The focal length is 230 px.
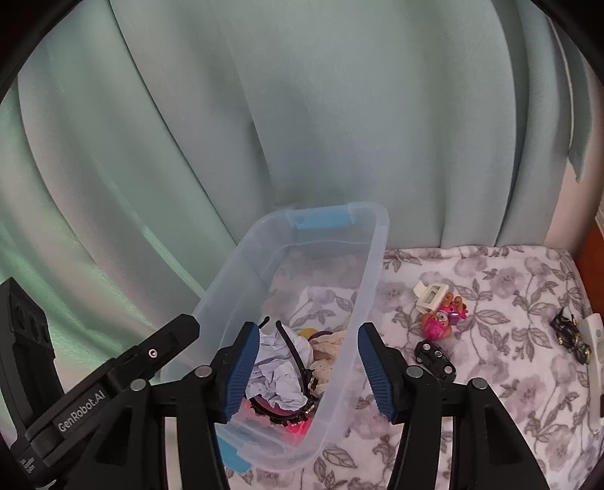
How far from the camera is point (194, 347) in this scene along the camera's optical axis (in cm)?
25.9

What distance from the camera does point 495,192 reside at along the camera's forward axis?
229mm

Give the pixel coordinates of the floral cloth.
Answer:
(522, 392)

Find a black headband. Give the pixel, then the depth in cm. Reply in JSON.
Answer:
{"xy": [293, 352], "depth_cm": 23.7}

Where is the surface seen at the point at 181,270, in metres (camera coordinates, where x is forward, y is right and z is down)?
(0.373, -0.213, 0.005)

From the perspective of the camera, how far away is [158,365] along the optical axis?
10.2 cm

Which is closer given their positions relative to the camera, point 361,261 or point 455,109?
point 455,109

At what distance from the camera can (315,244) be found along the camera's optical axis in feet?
1.214

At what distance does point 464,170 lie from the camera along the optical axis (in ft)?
0.739

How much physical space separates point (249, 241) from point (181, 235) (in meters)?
0.122

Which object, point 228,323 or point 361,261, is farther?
point 361,261

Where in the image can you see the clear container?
[369, 264]

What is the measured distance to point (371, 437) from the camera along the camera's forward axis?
0.227m

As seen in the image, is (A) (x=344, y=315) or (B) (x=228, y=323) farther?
(A) (x=344, y=315)

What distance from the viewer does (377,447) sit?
214 mm

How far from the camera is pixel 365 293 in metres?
0.194

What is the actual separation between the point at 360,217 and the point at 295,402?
0.235 m

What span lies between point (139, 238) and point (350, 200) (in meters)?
0.318

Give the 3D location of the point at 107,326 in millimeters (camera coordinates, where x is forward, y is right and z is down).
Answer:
(278, -323, 96)

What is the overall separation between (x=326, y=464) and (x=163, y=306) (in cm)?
30.9
